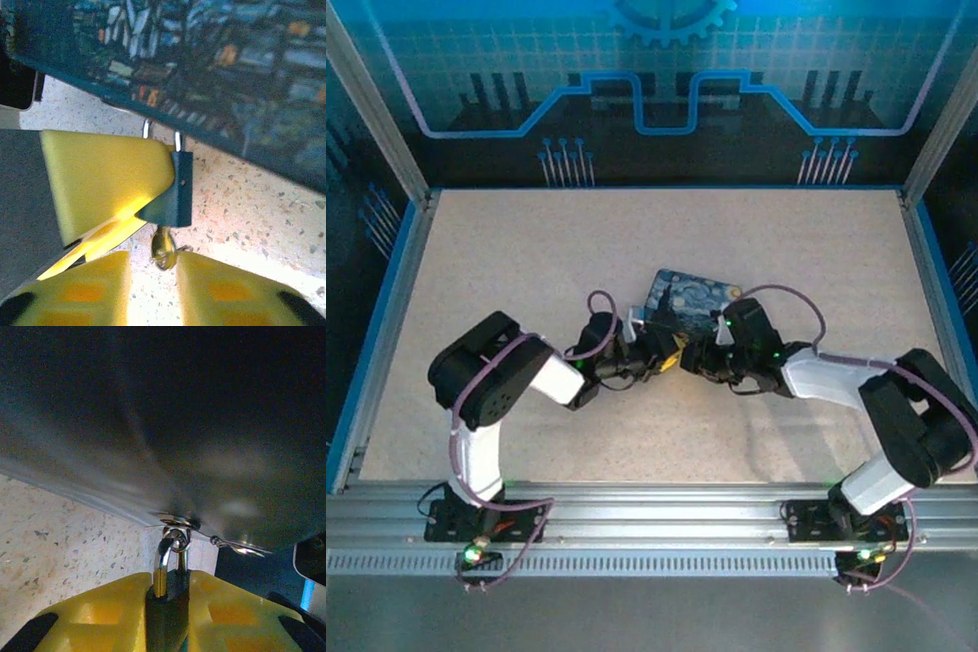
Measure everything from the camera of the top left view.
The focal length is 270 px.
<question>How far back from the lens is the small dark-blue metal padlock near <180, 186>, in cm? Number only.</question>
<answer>8.4</answer>
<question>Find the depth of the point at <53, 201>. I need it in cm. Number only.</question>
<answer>7.2</answer>
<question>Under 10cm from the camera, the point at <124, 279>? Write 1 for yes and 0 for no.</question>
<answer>1</answer>
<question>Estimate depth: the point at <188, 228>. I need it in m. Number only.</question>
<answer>0.146</answer>
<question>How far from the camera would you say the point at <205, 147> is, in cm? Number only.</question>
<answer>13.5</answer>
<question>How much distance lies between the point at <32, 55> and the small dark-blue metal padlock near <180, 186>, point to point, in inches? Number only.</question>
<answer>2.8</answer>
